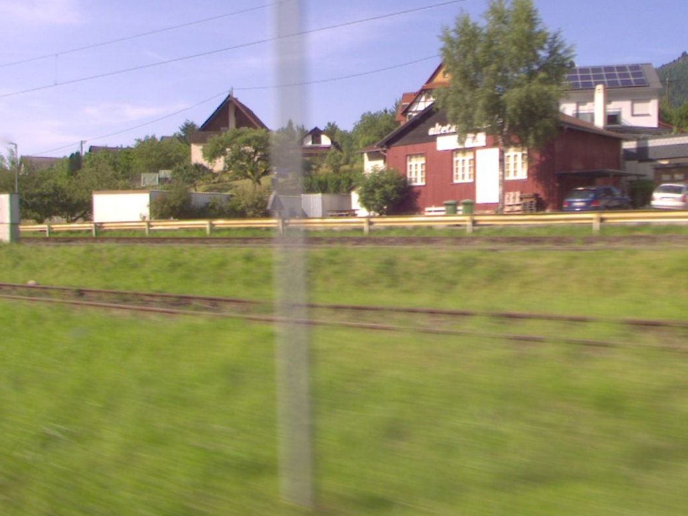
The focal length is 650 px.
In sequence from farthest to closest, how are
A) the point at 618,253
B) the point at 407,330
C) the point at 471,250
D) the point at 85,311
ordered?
the point at 471,250 → the point at 618,253 → the point at 85,311 → the point at 407,330

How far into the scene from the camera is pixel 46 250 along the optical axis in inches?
787

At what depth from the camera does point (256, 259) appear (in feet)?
49.1

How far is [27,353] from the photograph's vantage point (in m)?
6.93

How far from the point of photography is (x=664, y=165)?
39514 mm

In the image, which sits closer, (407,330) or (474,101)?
(407,330)

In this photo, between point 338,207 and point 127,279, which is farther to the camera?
point 338,207

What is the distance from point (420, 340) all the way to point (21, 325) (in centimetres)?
540

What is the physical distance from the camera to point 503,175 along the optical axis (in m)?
32.1

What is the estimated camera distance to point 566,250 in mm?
11632

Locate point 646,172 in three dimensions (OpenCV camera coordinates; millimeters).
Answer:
(19810, -5361, 40409)

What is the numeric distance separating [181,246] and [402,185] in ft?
84.0

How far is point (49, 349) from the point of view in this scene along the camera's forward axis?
6.80 meters

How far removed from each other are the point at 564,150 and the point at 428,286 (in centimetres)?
2614

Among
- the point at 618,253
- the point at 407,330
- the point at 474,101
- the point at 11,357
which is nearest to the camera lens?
the point at 407,330

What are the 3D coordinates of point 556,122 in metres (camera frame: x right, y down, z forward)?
(10.84, -6.62, 31.76)

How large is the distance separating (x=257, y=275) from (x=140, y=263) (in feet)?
13.7

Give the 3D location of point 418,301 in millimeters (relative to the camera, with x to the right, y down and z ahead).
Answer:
(1149, 636, 9804)

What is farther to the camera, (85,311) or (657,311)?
(85,311)

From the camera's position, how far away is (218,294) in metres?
12.5

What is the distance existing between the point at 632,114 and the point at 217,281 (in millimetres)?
43581

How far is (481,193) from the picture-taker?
37369mm

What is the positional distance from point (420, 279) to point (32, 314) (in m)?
6.36
